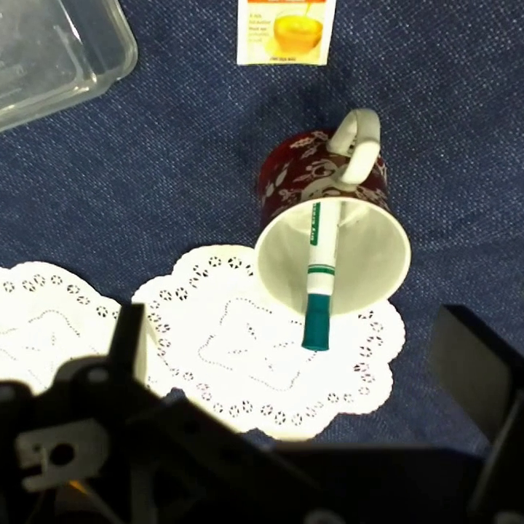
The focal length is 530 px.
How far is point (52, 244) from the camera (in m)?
0.451
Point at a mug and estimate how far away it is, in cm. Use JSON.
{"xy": [324, 169], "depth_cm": 32.1}
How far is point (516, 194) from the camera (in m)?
0.376
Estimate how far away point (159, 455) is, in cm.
8.8
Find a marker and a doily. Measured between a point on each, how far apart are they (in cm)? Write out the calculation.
Marker: at (324, 224), depth ~ 33.7 cm
Doily: at (272, 386), depth ~ 51.9 cm
Gap in the image plane ~ 14.5 cm
Depth gap = 51.9 - 33.7 = 18.2 cm
Distance = sqrt(gap in the image plane**2 + depth gap**2) = sqrt(14.5**2 + 18.2**2) = 23.3 cm
